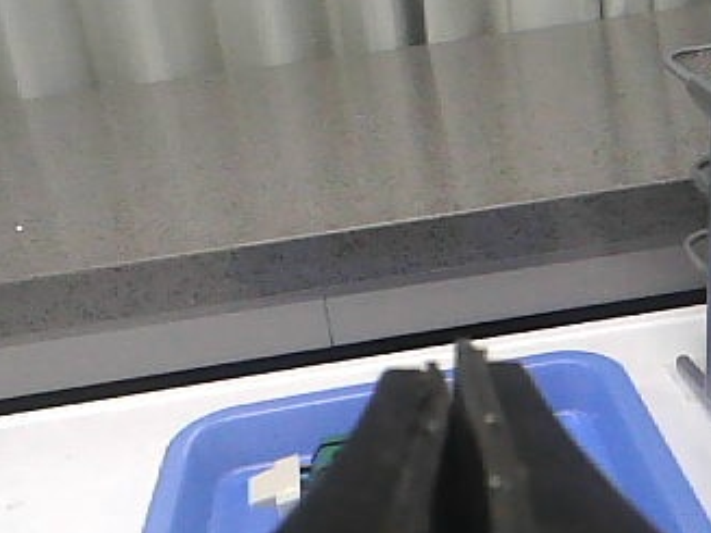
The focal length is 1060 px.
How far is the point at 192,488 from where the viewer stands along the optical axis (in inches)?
23.33

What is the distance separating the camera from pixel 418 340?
2.467 feet

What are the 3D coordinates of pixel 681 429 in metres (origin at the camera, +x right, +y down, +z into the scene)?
(0.183, 0.092, 0.596)

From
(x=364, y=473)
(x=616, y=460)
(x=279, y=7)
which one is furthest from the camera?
(x=279, y=7)

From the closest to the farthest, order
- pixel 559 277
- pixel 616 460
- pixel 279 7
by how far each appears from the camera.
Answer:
pixel 616 460
pixel 559 277
pixel 279 7

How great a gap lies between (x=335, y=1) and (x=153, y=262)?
68.0 cm

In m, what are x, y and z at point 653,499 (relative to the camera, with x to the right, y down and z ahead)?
(0.142, 0.111, 0.508)

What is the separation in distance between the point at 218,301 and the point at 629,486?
31.0 centimetres

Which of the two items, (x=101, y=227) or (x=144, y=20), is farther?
(x=144, y=20)

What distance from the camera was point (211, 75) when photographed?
130.7 cm

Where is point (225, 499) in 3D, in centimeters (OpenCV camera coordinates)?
(-7.0, 12.7, 60.6)

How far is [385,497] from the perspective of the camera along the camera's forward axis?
88mm

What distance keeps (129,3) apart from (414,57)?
34.9 cm

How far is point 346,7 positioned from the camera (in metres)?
1.300

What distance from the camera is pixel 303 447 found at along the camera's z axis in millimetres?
631

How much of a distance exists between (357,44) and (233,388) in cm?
68.4

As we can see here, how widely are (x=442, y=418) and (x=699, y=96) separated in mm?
495

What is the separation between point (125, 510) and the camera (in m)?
0.624

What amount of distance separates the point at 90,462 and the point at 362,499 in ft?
2.026

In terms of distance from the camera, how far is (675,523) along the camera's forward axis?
0.482 m

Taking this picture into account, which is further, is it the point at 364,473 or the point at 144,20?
the point at 144,20

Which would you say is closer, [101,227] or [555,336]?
[555,336]

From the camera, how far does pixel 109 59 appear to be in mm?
1344
